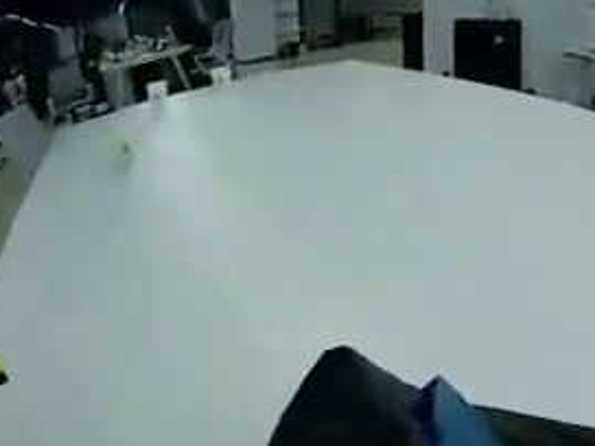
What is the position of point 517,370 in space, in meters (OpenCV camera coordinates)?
(0.153, 0.107, 0.289)

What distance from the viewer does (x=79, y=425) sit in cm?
30.4

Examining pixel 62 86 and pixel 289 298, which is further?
pixel 62 86

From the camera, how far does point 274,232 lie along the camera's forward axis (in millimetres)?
531

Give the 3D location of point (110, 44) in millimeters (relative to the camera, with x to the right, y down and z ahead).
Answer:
(-2475, -2208, 5219)

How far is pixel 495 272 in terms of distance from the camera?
0.401 m

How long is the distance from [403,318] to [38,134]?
4.609 ft

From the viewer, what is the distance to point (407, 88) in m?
1.208

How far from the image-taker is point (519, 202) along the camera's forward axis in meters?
0.520

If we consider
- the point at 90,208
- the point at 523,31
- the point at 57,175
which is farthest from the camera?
the point at 523,31

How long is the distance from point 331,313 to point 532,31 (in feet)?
8.260

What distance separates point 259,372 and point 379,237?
0.219 metres

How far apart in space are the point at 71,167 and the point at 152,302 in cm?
67.0

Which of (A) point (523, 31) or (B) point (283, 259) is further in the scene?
(A) point (523, 31)

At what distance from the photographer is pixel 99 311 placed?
0.438 m

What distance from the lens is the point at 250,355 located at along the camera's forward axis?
0.354m

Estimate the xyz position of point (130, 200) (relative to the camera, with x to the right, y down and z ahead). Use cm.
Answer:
(-27.1, -3.8, 70.6)

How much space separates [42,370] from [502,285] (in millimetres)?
431

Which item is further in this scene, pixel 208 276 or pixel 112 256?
pixel 112 256

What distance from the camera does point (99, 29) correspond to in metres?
5.132

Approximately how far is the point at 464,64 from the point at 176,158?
2157mm

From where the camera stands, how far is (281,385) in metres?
0.320

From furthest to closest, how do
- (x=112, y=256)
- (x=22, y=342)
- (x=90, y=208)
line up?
1. (x=90, y=208)
2. (x=112, y=256)
3. (x=22, y=342)
